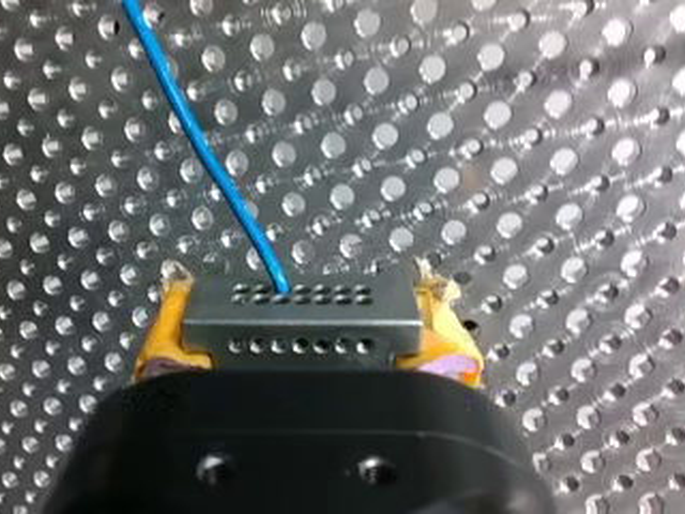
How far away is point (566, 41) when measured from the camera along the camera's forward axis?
8.72 inches

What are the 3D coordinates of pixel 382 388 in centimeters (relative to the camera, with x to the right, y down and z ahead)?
(0.5, 1.8, 8.6)

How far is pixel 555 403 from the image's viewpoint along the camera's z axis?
0.254 metres

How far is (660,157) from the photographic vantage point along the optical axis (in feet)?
0.739

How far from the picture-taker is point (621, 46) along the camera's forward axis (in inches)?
8.62

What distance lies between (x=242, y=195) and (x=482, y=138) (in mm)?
94

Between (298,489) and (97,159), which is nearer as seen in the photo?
(298,489)

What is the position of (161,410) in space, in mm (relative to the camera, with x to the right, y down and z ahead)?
(-23, 20, 81)

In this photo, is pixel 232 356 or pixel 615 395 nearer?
pixel 232 356

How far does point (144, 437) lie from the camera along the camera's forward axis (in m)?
0.076

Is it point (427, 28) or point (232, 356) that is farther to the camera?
point (427, 28)

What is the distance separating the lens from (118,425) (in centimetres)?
7.9

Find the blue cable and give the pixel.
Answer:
(215, 161)

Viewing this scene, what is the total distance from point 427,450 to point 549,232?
0.581 feet

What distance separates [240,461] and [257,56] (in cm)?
19.7

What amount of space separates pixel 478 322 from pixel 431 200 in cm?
5.1

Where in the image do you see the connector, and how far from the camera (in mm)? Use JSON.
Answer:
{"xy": [296, 315], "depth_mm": 114}

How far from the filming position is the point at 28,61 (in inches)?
10.28

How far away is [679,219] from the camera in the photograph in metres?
0.229
